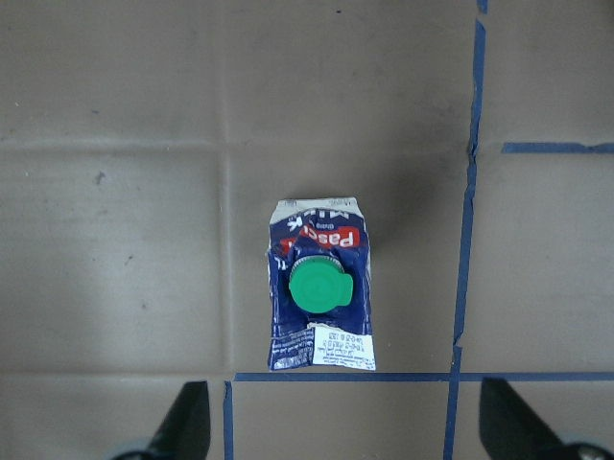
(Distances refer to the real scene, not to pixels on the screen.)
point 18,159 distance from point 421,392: 46.0 centimetres
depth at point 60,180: 42.2 centimetres
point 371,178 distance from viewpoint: 42.3 centimetres
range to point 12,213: 42.8 centimetres
